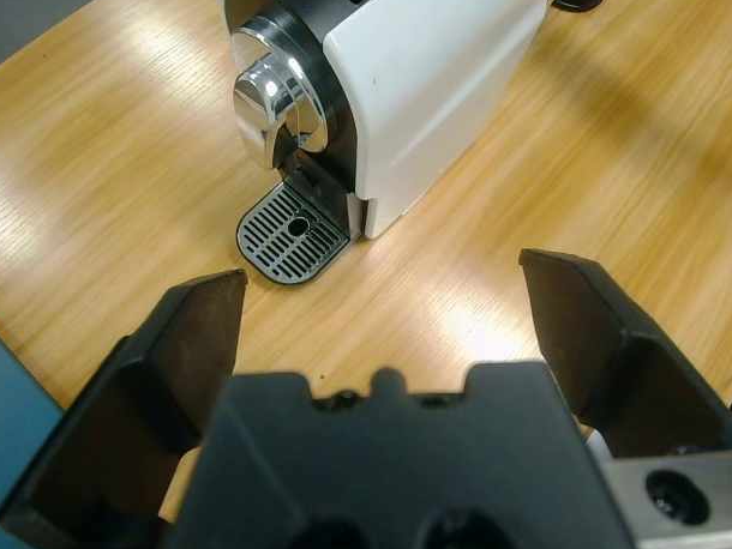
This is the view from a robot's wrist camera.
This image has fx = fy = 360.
From the viewpoint of this photo, the spot at pixel [600, 393] is 7.8 cm away.
Given the spot at pixel [677, 176] and the spot at pixel [529, 259], the farther one from the lens is the spot at pixel [677, 176].
When the spot at pixel [502, 442] and the spot at pixel [442, 370] are compared by distance to the camera, the closer is the spot at pixel [502, 442].
